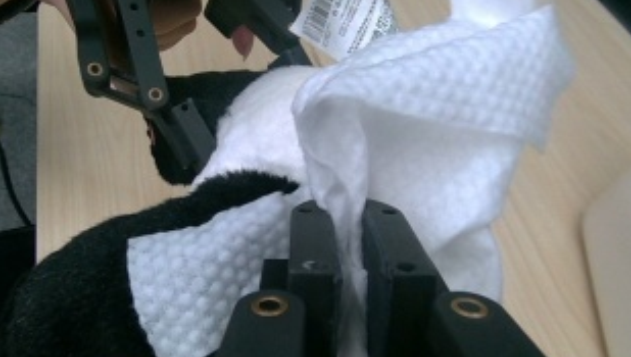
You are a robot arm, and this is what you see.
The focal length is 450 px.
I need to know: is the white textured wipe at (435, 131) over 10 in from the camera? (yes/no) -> no
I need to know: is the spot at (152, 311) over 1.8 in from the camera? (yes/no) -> yes
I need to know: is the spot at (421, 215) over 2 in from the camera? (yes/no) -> yes
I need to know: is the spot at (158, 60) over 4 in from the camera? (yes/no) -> yes
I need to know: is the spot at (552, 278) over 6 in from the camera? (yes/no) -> yes
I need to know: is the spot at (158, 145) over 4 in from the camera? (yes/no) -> yes
